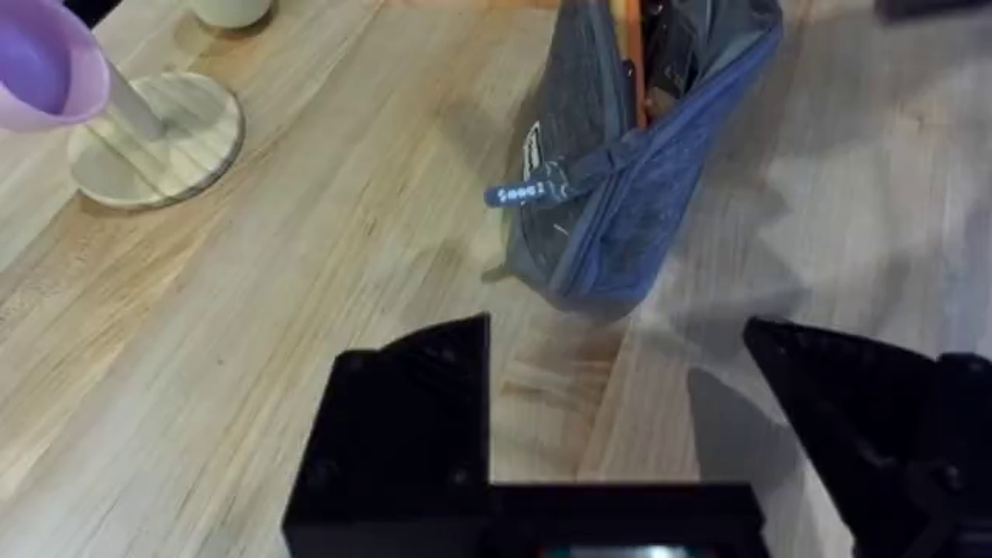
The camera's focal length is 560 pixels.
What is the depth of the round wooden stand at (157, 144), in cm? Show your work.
Physical size ≈ 9.9 cm
Opposite edges: (91, 198), (225, 90)
Size in the image = √((225 − 91)² + (198 − 90)²) = 172 px
Depth = focal length × physical size / size in the image = 560 × 9.9 / 172 = 32.2 cm
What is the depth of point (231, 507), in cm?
24.8
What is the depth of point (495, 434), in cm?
25.8
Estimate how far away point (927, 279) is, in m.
0.287
